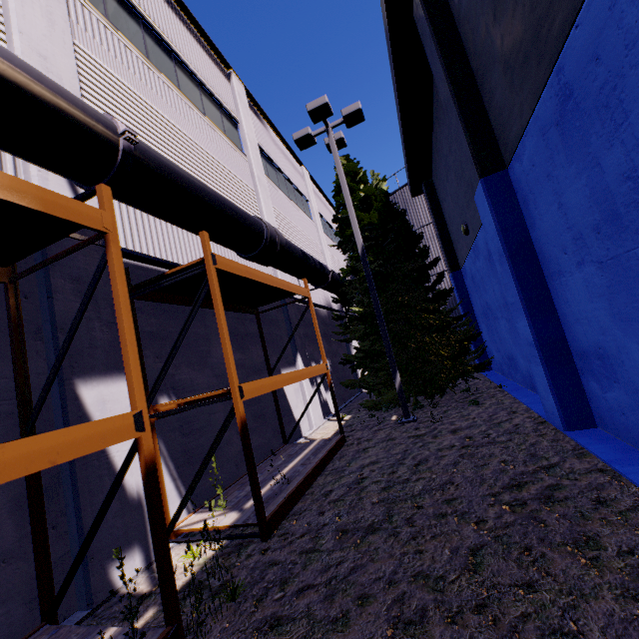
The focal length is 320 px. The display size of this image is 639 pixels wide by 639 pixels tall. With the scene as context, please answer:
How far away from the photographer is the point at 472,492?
14.9 feet

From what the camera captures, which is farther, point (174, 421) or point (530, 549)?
point (174, 421)

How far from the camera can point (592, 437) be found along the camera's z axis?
5.24m

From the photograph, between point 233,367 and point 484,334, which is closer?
point 233,367

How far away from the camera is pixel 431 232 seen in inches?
774

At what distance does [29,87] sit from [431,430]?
9160mm

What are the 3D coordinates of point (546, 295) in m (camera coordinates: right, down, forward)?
(4.22, -0.45, 5.93)

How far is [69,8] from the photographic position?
6395mm

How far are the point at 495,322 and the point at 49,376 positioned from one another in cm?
1214

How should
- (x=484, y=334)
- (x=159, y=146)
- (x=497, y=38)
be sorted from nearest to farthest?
(x=497, y=38)
(x=159, y=146)
(x=484, y=334)

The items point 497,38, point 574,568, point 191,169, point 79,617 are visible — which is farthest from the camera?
point 191,169

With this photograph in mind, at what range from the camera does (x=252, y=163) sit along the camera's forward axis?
12.8 metres

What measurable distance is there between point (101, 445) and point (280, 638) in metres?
2.34

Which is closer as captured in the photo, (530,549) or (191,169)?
(530,549)

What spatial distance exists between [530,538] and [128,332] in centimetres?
474

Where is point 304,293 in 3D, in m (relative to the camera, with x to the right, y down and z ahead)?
(-0.44, -0.74, 8.98)

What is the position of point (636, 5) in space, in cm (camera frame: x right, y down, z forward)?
(258, -255, 260)

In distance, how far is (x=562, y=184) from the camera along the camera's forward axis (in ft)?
14.6

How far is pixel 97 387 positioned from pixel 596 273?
23.4 ft

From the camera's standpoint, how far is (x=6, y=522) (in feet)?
11.6

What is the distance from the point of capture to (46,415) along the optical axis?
416 cm

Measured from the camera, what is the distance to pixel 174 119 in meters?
8.80

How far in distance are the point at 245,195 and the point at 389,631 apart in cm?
1207
